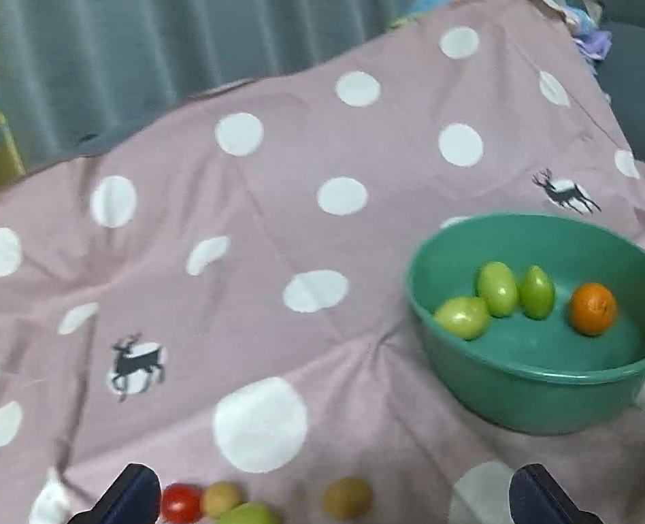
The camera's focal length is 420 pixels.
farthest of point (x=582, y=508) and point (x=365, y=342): point (x=365, y=342)
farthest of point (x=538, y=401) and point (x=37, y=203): point (x=37, y=203)
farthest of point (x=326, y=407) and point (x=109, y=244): point (x=109, y=244)
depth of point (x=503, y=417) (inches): 9
